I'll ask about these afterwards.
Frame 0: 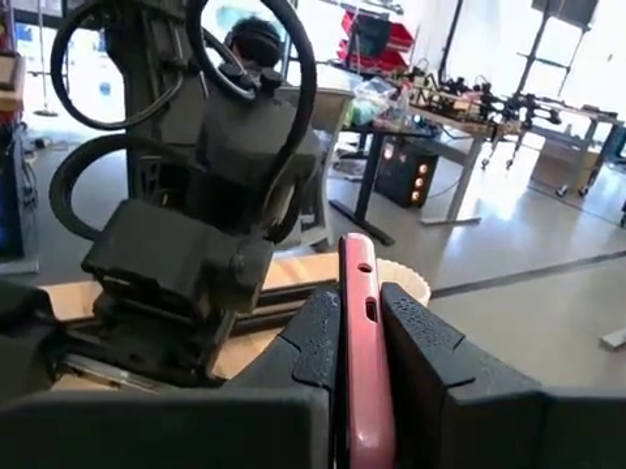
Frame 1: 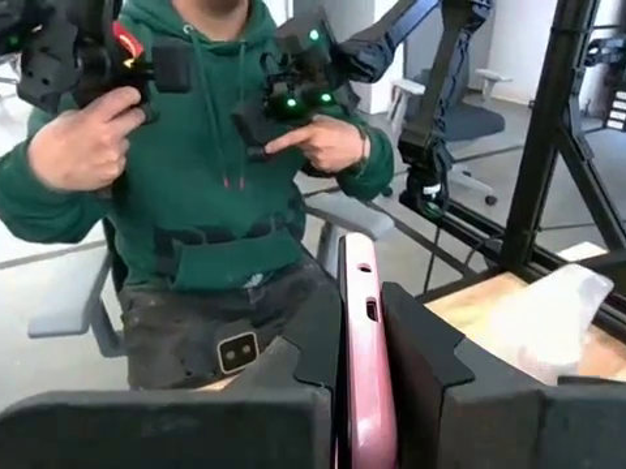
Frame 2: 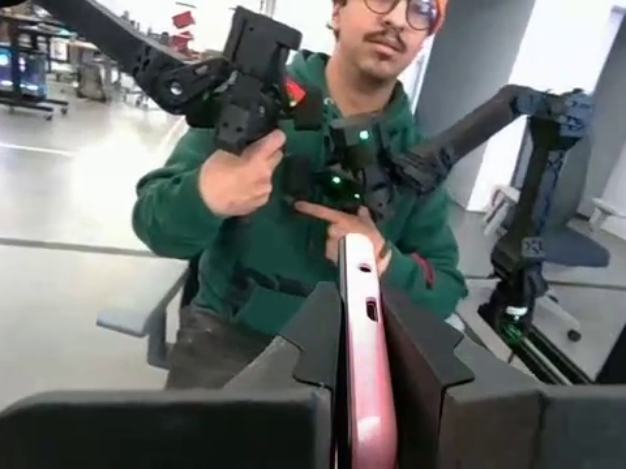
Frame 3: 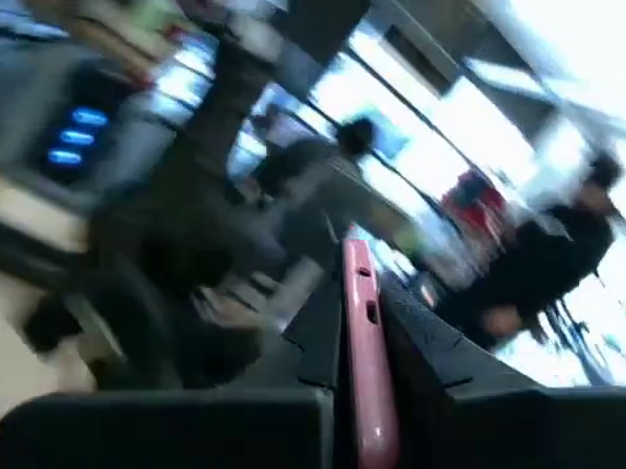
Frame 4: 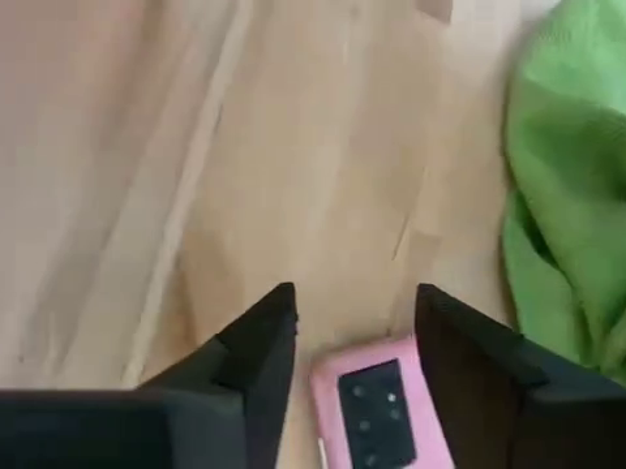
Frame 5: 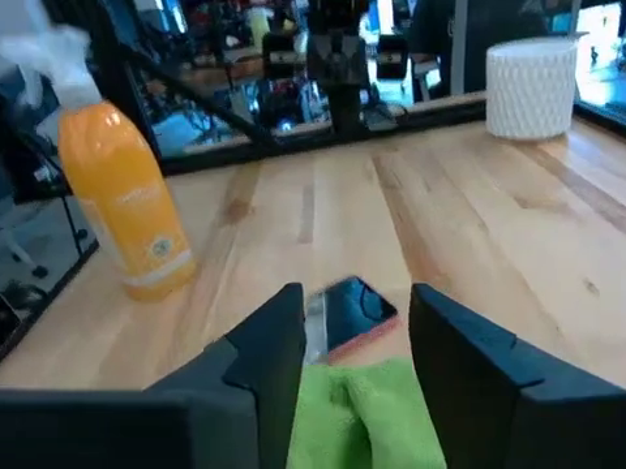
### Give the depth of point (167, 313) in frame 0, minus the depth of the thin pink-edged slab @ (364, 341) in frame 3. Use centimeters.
12.3

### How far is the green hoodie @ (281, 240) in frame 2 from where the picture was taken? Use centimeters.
75.1

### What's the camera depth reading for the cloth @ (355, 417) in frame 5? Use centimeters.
26.2

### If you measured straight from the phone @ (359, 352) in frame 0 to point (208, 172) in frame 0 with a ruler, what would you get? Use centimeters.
16.5

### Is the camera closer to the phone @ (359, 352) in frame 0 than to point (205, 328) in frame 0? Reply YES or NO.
YES.

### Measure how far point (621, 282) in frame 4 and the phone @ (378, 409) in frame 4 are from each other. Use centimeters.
12.6

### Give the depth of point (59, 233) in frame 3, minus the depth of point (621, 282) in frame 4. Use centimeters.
44.1

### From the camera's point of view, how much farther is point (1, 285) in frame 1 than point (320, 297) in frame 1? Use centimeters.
194.4

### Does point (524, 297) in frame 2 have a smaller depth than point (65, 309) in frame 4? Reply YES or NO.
NO.

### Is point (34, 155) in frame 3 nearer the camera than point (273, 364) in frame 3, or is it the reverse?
point (273, 364) in frame 3

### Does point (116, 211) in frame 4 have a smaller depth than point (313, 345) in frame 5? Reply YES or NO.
YES.

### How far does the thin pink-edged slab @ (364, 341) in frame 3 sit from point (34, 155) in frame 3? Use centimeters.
253.7

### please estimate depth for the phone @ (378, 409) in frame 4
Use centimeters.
16.1

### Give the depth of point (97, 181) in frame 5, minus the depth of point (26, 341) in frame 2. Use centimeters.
-128.8

